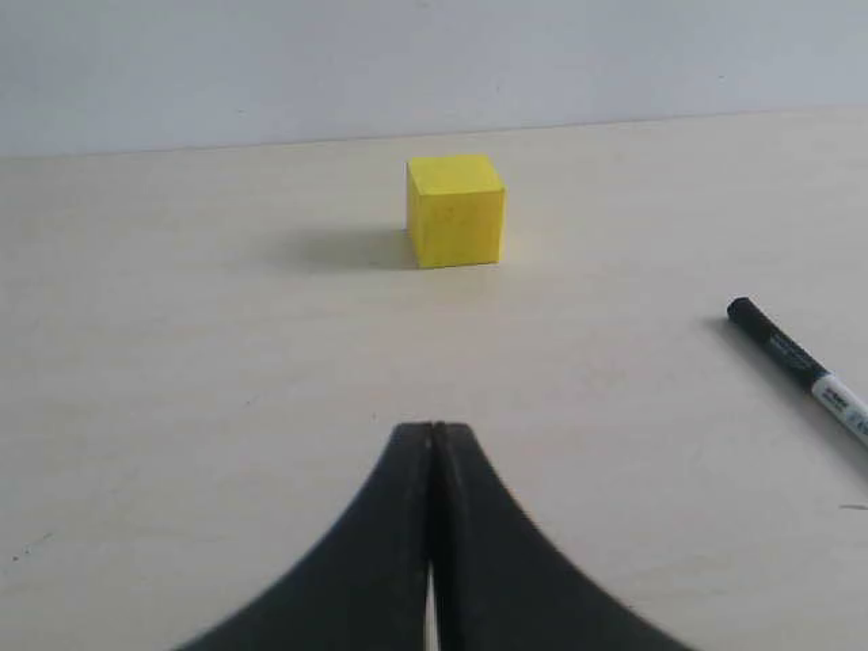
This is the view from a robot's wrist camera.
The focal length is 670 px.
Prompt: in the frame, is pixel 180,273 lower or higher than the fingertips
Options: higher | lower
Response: higher

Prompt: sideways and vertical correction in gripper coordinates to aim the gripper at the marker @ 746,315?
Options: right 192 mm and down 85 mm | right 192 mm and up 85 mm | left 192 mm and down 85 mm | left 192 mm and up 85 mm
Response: right 192 mm and down 85 mm

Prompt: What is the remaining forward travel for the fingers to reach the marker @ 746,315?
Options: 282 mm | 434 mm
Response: 282 mm

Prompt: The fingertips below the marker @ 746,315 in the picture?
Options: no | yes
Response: yes

